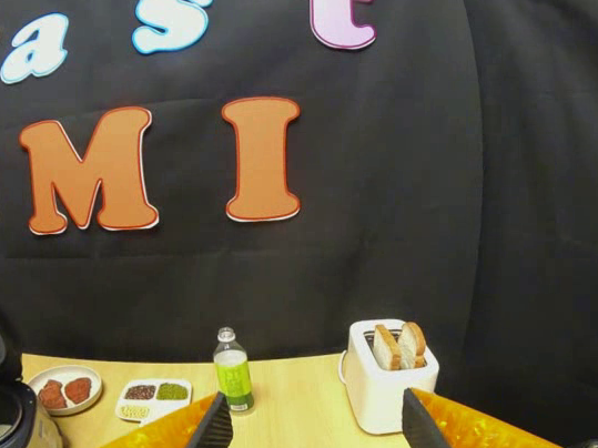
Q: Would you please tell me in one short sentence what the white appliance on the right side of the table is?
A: It is a white toaster.
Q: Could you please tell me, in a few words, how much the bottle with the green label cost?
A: Sorry, the photo can't show that.
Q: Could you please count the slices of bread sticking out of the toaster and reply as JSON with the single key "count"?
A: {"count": 2}
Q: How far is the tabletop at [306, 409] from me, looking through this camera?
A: Approximately 0.59 m
